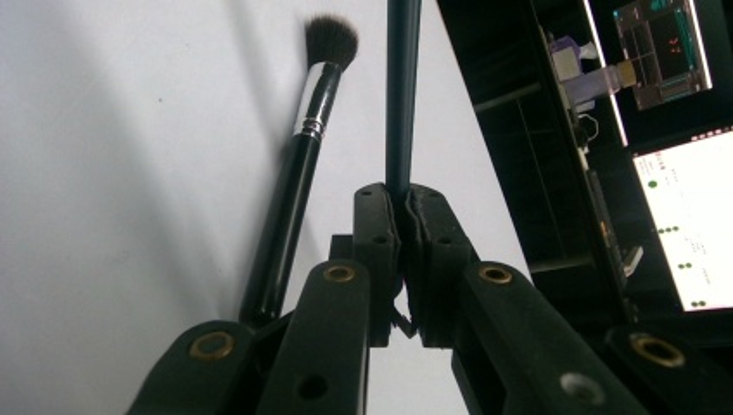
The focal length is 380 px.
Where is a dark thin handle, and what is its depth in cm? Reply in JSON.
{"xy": [263, 300], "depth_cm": 11.1}
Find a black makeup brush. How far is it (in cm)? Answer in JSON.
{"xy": [332, 40], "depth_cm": 17.4}
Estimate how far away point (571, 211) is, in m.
1.54
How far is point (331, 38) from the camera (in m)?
0.17
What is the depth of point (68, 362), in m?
0.08
